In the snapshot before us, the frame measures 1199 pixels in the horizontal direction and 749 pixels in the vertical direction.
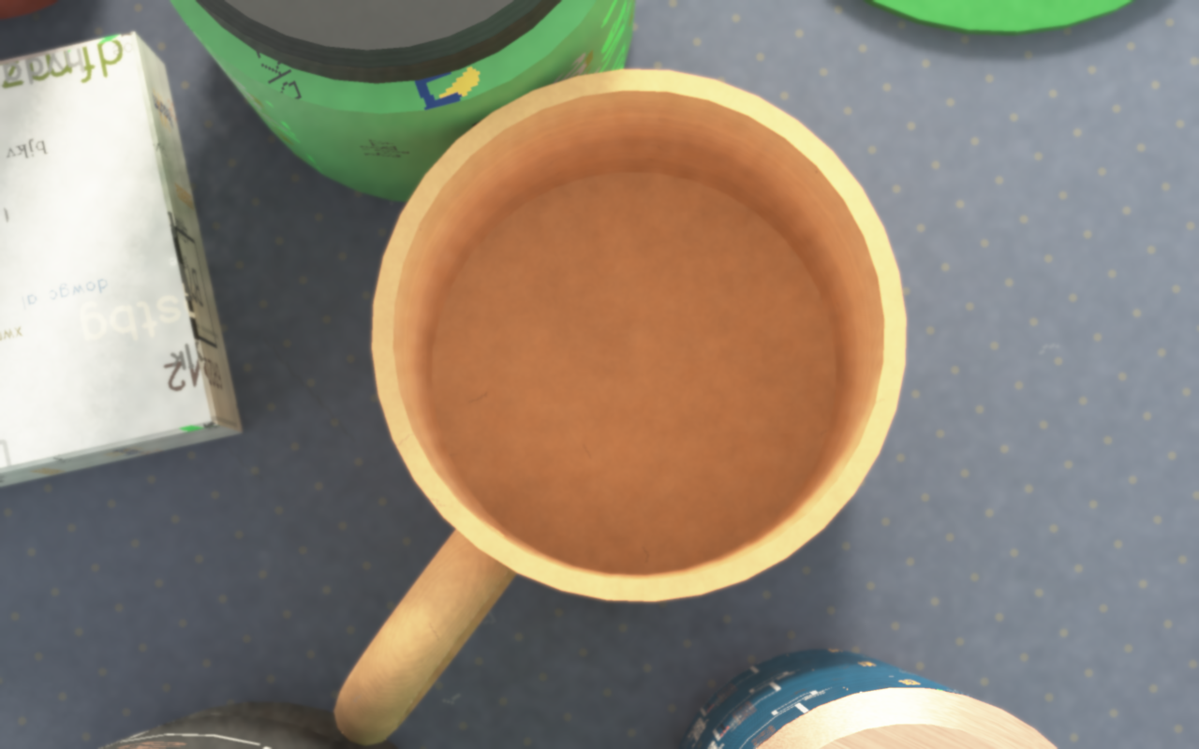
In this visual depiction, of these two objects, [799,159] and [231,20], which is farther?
[799,159]

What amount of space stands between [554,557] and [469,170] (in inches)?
3.54

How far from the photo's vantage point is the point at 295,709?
1.407 feet

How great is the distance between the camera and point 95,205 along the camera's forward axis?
1.365ft

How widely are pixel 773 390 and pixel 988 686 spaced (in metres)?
0.063

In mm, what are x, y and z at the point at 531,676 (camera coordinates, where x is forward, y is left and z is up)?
(440, 12, -52)

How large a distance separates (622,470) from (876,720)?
5.40 inches

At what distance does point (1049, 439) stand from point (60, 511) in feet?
0.567

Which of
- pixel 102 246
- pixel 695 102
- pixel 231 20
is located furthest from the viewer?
pixel 102 246

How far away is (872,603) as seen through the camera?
441 mm

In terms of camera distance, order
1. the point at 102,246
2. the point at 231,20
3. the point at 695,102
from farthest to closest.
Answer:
the point at 102,246 → the point at 695,102 → the point at 231,20

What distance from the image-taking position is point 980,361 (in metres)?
0.443

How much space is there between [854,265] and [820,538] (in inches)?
2.91

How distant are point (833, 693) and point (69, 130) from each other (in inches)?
6.73

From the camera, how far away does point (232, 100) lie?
1.467 feet

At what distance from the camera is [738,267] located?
17.35 inches

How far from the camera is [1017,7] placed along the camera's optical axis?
17.47 inches

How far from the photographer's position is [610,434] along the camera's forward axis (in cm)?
43.9

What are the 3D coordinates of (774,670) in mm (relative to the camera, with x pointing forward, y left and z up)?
(401, -28, -47)

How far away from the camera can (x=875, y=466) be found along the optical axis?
0.442 m

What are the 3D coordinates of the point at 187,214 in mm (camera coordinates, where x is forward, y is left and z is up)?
(434, 70, 27)

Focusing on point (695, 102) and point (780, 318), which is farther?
point (780, 318)
